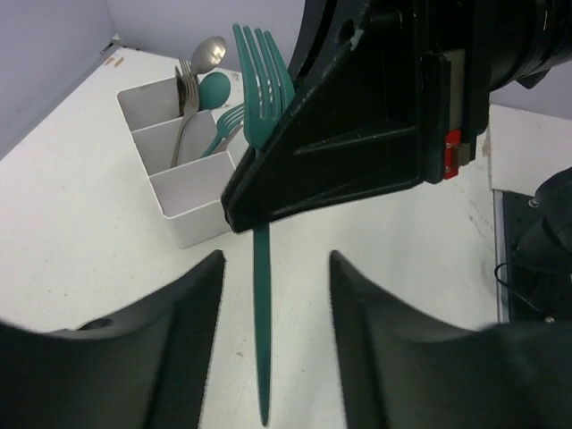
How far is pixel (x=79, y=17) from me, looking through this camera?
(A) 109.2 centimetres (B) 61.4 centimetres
B
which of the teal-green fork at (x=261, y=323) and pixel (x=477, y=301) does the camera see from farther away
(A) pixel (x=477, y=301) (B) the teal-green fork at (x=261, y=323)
A
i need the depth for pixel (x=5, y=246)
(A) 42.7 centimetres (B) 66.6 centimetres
A
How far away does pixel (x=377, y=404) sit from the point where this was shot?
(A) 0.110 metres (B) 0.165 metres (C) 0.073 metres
C
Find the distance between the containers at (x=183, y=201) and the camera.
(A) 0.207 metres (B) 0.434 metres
B
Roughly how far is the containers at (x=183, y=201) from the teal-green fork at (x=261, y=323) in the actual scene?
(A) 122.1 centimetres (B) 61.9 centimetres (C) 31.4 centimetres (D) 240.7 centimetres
C
